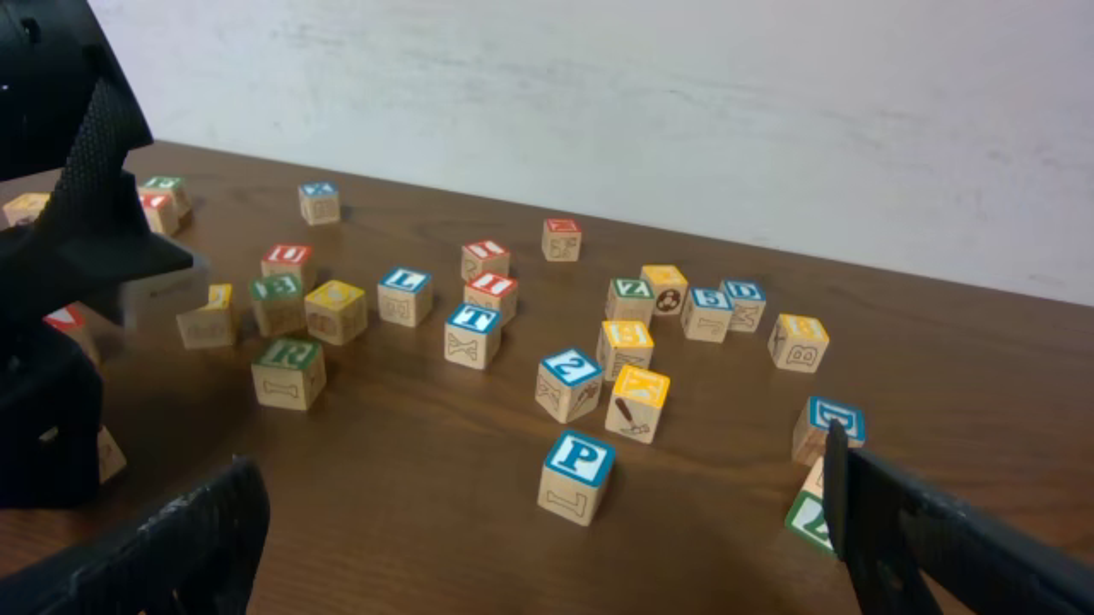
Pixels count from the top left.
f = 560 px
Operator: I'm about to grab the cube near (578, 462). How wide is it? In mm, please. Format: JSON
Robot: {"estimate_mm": 31}
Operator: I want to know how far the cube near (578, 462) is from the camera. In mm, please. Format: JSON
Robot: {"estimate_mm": 276}
